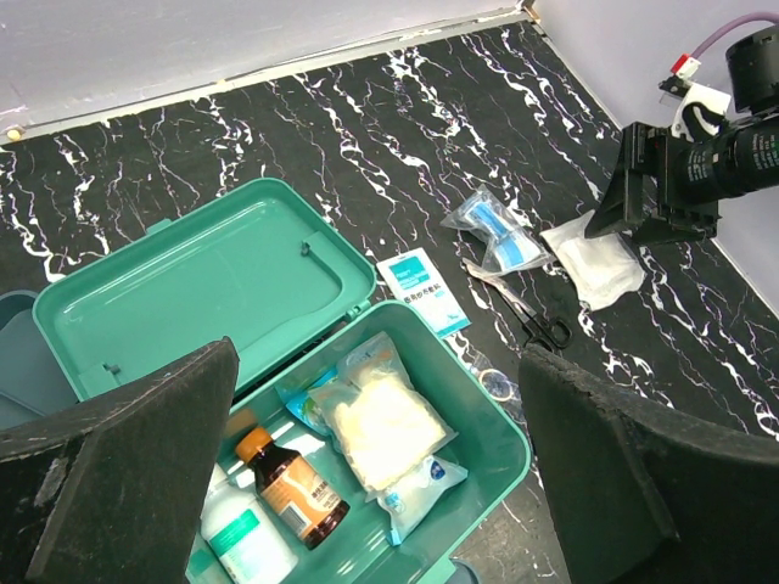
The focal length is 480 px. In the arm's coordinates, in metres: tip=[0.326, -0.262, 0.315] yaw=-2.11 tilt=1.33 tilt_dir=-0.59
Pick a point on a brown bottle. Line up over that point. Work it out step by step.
Brown bottle: pixel (301, 498)
Spot straight below the gripper: (309, 459)
Gap right in the picture ≈ -0.006 m
Gap up in the picture ≈ -0.029 m
Picture right, in the arm's axes = (cos(yaw), sin(yaw)) = (cos(-2.11), sin(-2.11)) = (-0.513, -0.858)
Picture up, in the arm's axes = (-sin(yaw), cos(yaw)) = (0.858, -0.513)
Move = gap right * picture right + gap up * picture up = -0.006 * (-0.513, -0.858) + (-0.029) * (0.858, -0.513) = (-0.022, 0.020) m
Goal = tip + move = (0.326, -0.262) + (-0.022, 0.020) = (0.304, -0.242) m
Length of the move = sqrt((-0.022)^2 + 0.020^2) = 0.030 m
Lined up before the move (within 0.02 m)? 0.030 >= 0.02, so no
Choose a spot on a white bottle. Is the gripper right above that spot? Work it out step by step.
White bottle: pixel (236, 528)
Spot straight below the gripper: (309, 459)
Gap right in the picture ≈ -0.050 m
Gap up in the picture ≈ -0.051 m
Picture right, in the arm's axes = (cos(yaw), sin(yaw)) = (cos(-2.11), sin(-2.11)) = (-0.513, -0.858)
Picture up, in the arm's axes = (-sin(yaw), cos(yaw)) = (0.858, -0.513)
Move = gap right * picture right + gap up * picture up = -0.050 * (-0.513, -0.858) + (-0.051) * (0.858, -0.513) = (-0.018, 0.069) m
Goal = tip + move = (0.326, -0.262) + (-0.018, 0.069) = (0.308, -0.193) m
Length of the move = sqrt((-0.018)^2 + 0.069^2) = 0.071 m
Lined up (within 0.02 m)? 0.071 >= 0.02, so no
